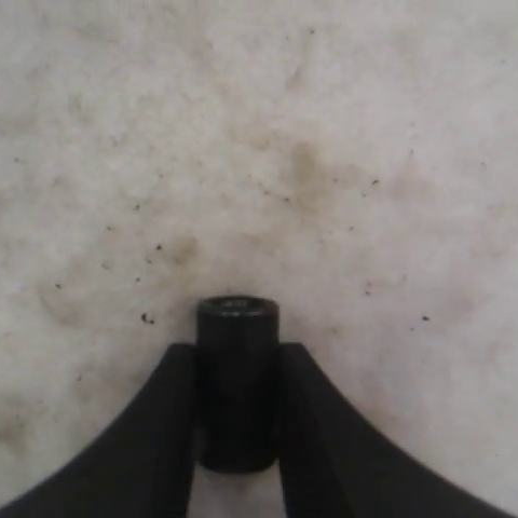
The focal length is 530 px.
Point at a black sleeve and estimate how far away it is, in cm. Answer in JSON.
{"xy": [237, 379], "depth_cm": 10.4}
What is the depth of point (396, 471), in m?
0.070
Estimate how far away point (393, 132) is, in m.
0.117
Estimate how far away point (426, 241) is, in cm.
11.9
